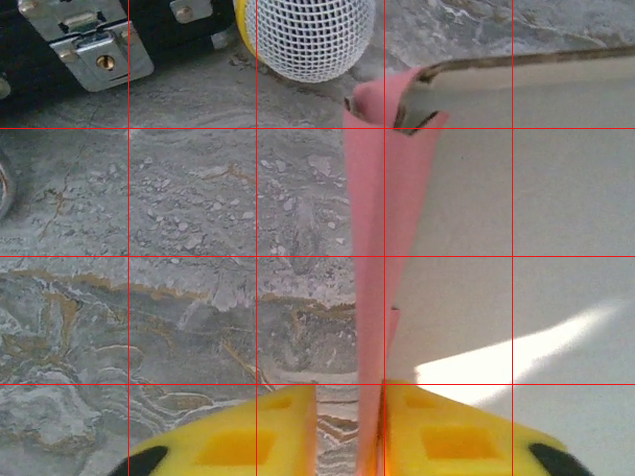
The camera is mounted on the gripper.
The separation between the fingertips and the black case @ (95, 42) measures 5.4 inches.
